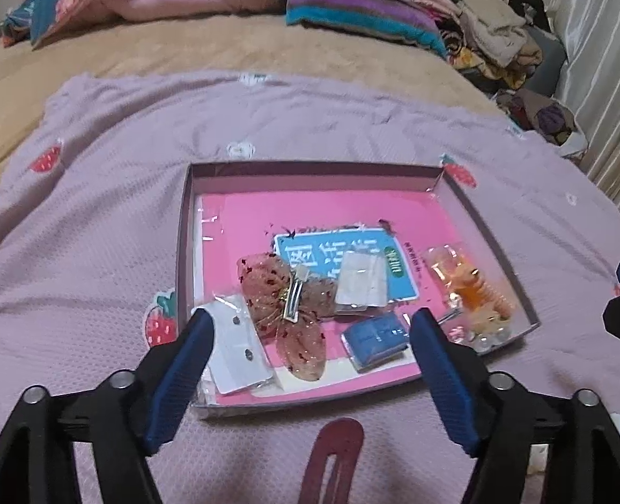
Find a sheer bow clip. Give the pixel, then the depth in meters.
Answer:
[302,313], 0.240 meters

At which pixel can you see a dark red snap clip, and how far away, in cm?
(326,486), 17.4 cm

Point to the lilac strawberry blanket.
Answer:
(58,234)

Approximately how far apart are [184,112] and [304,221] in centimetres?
24.6

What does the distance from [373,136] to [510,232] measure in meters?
0.240

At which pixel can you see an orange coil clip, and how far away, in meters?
(481, 293), 0.275 meters

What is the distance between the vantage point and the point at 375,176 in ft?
1.208

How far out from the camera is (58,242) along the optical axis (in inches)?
9.37

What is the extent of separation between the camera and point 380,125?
0.489 metres

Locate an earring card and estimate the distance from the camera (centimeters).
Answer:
(238, 346), 21.8 centimeters

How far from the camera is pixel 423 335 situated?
10.2cm

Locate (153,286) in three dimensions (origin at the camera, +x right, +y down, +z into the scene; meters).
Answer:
(-0.127, 0.029, 0.247)

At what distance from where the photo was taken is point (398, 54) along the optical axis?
2.844ft

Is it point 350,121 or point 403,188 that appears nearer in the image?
point 403,188

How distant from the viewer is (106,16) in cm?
73.9

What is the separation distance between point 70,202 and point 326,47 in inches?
30.22

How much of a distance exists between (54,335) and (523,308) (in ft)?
1.370

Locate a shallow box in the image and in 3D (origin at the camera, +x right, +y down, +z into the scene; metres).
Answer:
[197,169], at (-0.111, -0.081, 0.305)

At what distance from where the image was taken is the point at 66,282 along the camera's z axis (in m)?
0.222

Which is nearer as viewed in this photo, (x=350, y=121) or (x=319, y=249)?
(x=319, y=249)

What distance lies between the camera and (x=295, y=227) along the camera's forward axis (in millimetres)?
322

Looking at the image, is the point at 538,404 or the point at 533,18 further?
the point at 533,18

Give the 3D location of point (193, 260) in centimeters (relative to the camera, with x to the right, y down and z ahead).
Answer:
(-10.1, 0.8, 27.6)
